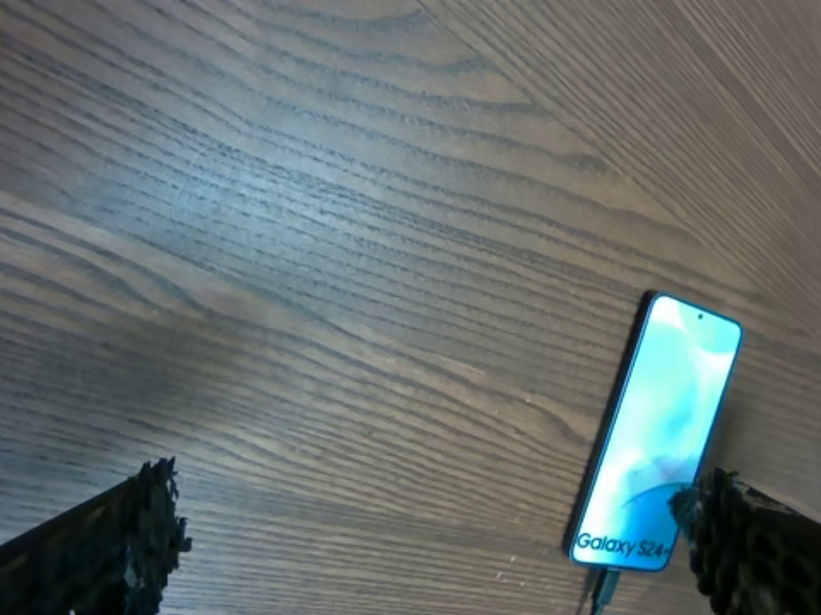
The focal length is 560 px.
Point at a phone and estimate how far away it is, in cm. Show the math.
Location: (686, 340)
Edges: (611, 565), (697, 306)
Span in pixels = sqrt((697 - 611)**2 + (565 - 306)**2) = 273 px
Physical span ~ 15.8 cm
Depth = focal length * physical span / span in pixels = 560 * 15.8 / 273 = 32.4 cm
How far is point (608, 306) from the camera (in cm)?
29.3
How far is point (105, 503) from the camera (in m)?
0.08
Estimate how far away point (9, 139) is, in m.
0.15
